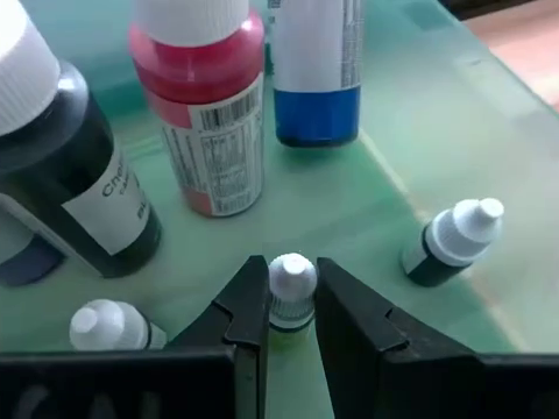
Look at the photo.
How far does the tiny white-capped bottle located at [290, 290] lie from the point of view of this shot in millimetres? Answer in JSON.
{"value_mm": 95}
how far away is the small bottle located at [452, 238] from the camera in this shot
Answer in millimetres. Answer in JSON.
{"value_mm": 117}
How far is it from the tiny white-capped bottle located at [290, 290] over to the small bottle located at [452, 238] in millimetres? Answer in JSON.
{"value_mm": 56}
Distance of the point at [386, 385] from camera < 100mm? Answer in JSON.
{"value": true}
